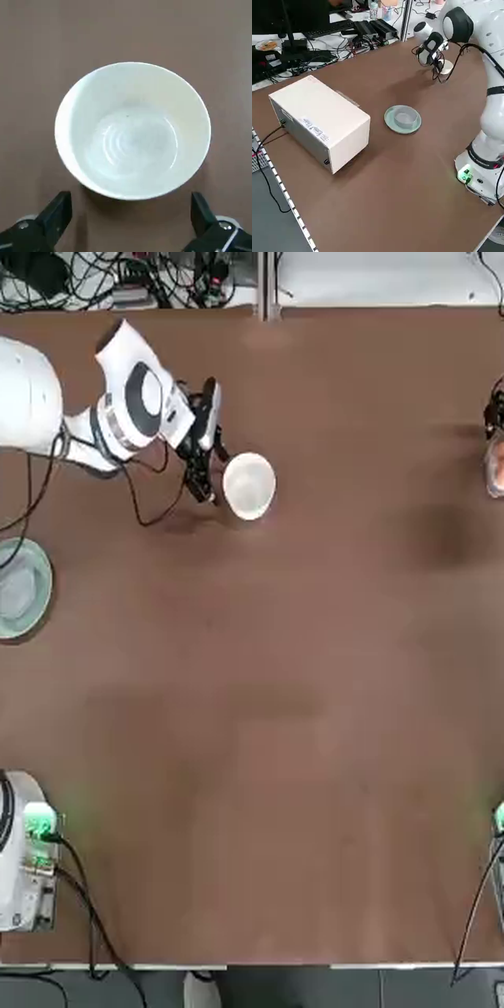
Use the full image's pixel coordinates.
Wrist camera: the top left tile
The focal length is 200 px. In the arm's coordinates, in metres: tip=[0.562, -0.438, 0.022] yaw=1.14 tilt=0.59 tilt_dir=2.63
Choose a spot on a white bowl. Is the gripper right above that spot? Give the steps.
White bowl: at (131, 129)
Spot straight below the gripper: (132, 195)
Error right in the image: about -0.004 m
Error up in the image: about 0.065 m
Image right, in the arm's axes = (cos(yaw), sin(yaw)) = (cos(1.14), sin(1.14)) = (0.418, 0.909)
Image up, in the arm's axes = (-sin(yaw), cos(yaw)) = (-0.909, 0.418)
Move = error right * image right + error up * image up = -0.004 * (0.418, 0.909) + 0.065 * (-0.909, 0.418) = (-0.061, 0.024) m
Goal = tip + move = (0.562, -0.438) + (-0.061, 0.024) = (0.501, -0.414) m
Length of the move = sqrt((-0.061)^2 + 0.024^2) = 0.066 m
Lined up (within 0.02 m)? 0.066 >= 0.02, so no
